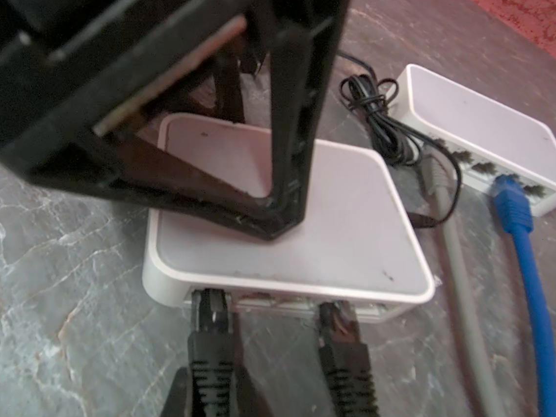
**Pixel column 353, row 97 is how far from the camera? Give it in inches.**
9.2 in

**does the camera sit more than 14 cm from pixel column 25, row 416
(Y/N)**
N

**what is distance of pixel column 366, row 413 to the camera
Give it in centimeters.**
10.7 cm

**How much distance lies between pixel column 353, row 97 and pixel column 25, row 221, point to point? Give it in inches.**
8.0 in

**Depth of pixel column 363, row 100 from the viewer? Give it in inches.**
8.7 in

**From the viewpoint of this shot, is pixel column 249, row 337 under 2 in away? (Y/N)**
N

